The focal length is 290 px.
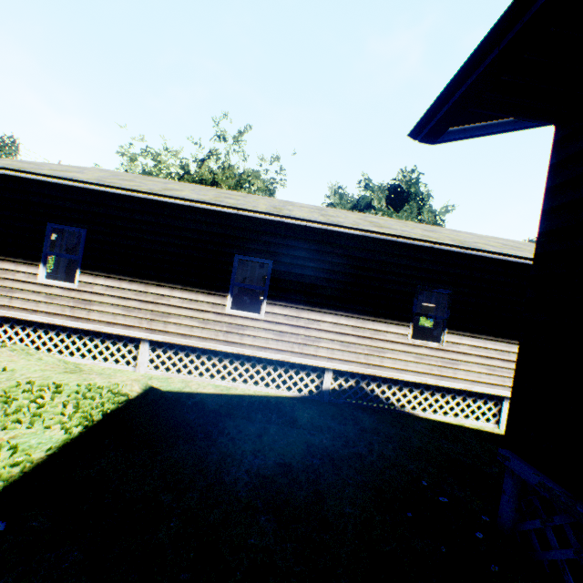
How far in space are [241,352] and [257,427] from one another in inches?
144

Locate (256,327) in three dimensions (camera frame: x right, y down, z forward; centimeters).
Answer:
(-95, 97, 787)

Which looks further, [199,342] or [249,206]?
[199,342]

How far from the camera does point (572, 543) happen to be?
2.36 metres

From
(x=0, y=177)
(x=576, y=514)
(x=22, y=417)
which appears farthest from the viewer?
(x=0, y=177)

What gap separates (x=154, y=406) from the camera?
426 centimetres

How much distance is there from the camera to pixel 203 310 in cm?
784

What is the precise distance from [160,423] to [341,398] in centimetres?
534

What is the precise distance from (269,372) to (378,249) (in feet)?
17.5

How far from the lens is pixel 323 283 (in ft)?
26.0

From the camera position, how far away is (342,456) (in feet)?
12.5

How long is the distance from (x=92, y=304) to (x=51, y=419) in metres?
4.98

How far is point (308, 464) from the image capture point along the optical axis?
3.53 metres

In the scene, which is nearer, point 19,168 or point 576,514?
point 576,514

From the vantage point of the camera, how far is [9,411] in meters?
3.59

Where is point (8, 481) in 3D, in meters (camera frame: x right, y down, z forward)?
(-2.37, 1.59, 2.44)

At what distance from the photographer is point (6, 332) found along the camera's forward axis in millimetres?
9203

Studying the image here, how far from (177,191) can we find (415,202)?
80388 millimetres

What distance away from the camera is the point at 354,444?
421 cm

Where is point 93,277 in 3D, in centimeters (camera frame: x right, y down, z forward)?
(-528, -38, 776)

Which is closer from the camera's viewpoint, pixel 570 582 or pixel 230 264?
pixel 570 582

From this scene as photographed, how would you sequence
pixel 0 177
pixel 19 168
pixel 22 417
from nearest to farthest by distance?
pixel 22 417 < pixel 19 168 < pixel 0 177

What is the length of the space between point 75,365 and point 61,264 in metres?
5.81
